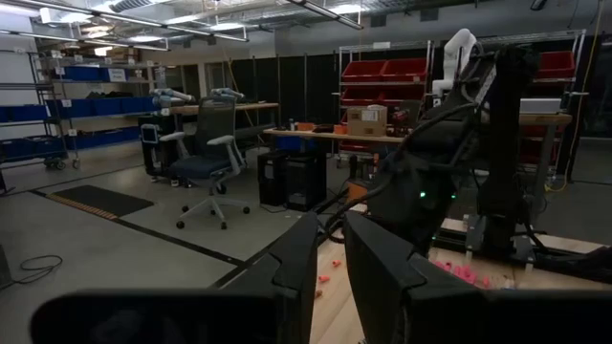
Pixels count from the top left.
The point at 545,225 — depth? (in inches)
98.4 in
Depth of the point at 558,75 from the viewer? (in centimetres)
296.3 cm
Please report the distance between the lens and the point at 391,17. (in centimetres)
487.8 cm
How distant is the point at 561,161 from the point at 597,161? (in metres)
1.334 m
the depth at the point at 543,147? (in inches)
81.3 in
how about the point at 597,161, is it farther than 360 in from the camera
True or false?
false
